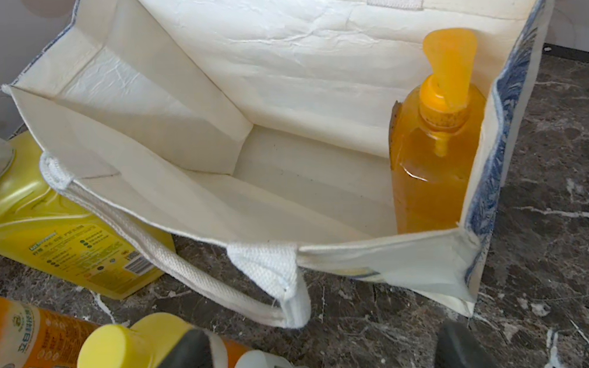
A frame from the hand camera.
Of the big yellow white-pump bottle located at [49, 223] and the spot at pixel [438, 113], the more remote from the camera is the big yellow white-pump bottle located at [49, 223].
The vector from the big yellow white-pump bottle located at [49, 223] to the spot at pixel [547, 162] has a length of 511mm.
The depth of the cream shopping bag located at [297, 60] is 354mm.
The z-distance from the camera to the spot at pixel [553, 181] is 427mm.
